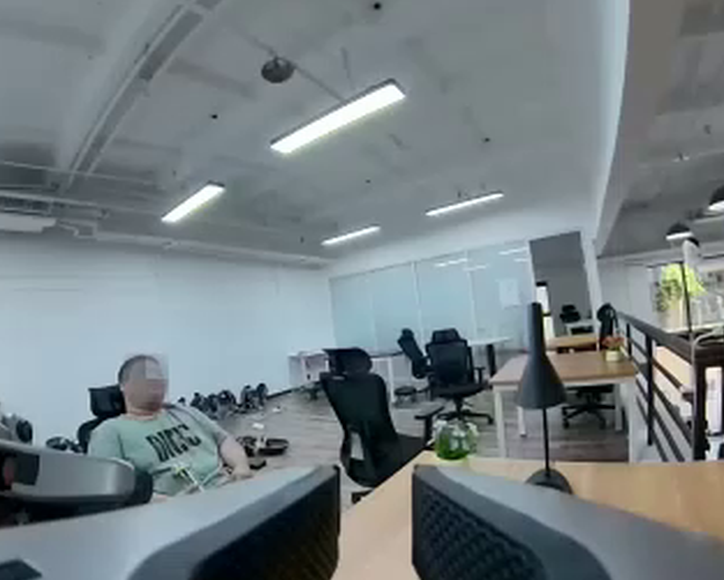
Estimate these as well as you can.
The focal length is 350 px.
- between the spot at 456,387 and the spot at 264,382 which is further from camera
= spot at 264,382
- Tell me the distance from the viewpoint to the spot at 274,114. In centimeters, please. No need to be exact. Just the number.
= 361
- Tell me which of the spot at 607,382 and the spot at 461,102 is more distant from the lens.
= spot at 461,102
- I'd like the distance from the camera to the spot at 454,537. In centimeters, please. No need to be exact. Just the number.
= 8
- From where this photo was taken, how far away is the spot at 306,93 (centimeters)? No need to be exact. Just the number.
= 334
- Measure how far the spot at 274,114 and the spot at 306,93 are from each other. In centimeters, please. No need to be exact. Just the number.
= 49
